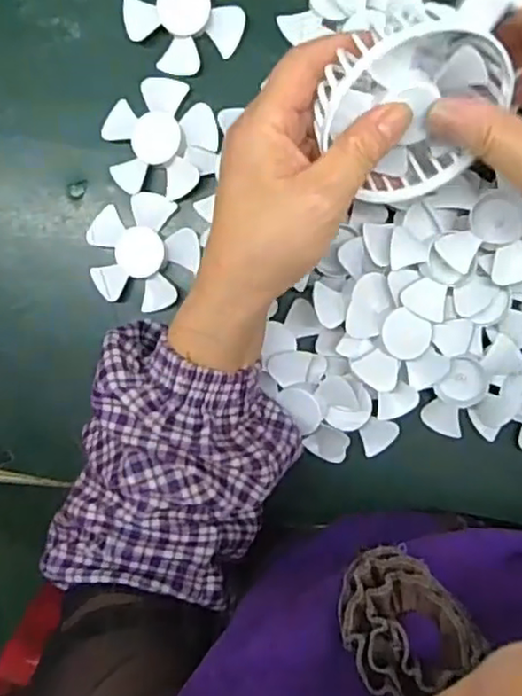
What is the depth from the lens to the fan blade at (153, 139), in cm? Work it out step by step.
Opposite edges: (168, 78), (168, 200)
True span across the line of sight ≈ 7.6 cm
Apparent span = 200 − 78 = 122 px
Focal length ≈ 650 px
Depth = focal length × true span ÷ apparent span = 650 × 7.6 ÷ 122 = 40.5 cm
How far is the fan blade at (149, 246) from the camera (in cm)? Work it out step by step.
Opposite edges: (143, 192), (143, 313)
True span across the line of sight ≈ 7.8 cm
Apparent span = 313 − 192 = 121 px
Depth = focal length × true span ÷ apparent span = 650 × 7.8 ÷ 121 = 41.9 cm
